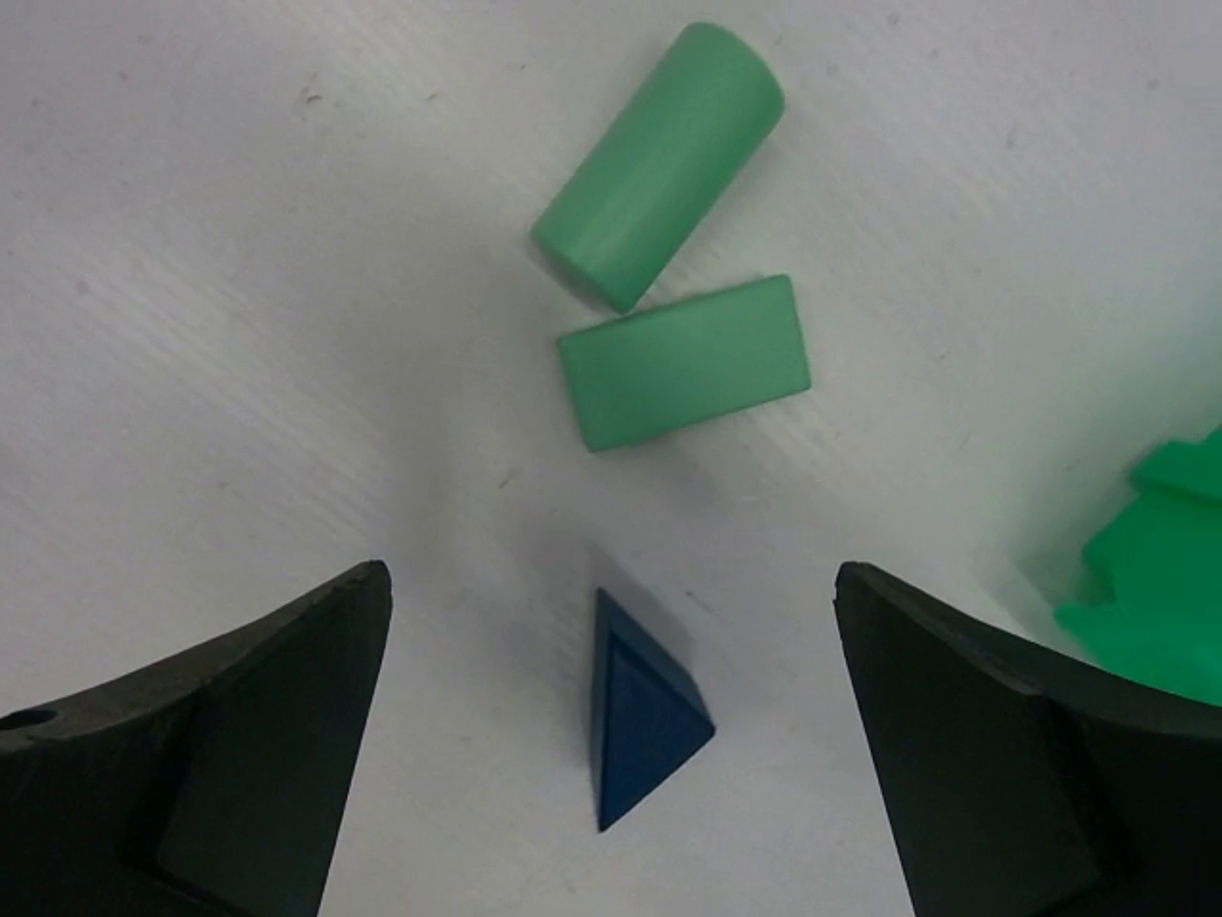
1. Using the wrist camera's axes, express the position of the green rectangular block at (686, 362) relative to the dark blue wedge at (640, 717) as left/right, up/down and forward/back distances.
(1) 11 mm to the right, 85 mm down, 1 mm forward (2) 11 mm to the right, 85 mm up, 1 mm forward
(2) 11 mm to the right, 85 mm up, 1 mm forward
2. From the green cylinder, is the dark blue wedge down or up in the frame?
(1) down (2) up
(1) down
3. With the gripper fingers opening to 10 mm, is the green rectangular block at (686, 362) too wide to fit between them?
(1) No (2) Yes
(2) Yes
